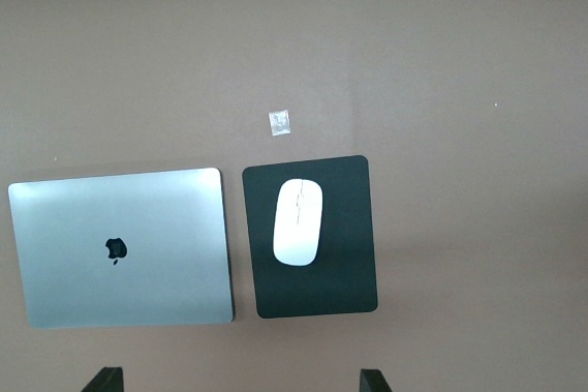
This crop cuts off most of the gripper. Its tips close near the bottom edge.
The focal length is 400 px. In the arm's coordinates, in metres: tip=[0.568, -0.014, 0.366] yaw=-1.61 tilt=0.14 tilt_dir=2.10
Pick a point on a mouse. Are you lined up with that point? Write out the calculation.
Mouse: pixel (298, 222)
Going straight down, the gripper lands at: (292, 231)
Error right in the picture ≈ 0.008 m
Error up in the picture ≈ 0.010 m
Picture right, in the arm's axes = (cos(yaw), sin(yaw)) = (cos(-1.61), sin(-1.61)) = (-0.039, -0.999)
Picture up, in the arm's axes = (-sin(yaw), cos(yaw)) = (0.999, -0.039)
Move = error right * picture right + error up * picture up = 0.008 * (-0.039, -0.999) + 0.010 * (0.999, -0.039) = (0.010, -0.008) m
New position = tip + move = (0.568, -0.014) + (0.010, -0.008) = (0.578, -0.022) m
Length of the move = sqrt(0.010^2 + (-0.008)^2) = 0.013 m
Lined up (within 0.02 m)? 0.013 < 0.02, so yes
